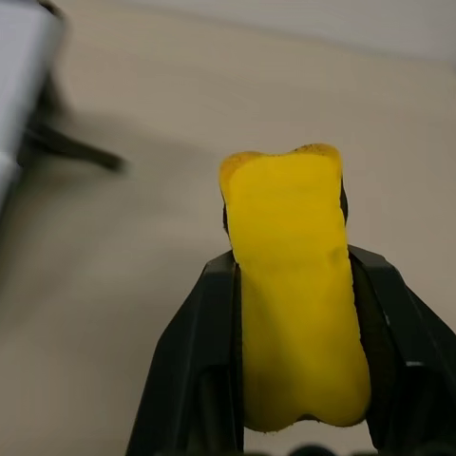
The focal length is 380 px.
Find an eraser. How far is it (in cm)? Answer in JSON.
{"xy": [297, 294], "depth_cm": 7.7}
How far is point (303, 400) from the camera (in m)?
0.070
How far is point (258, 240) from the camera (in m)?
0.083
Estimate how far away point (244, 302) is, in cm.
7.8
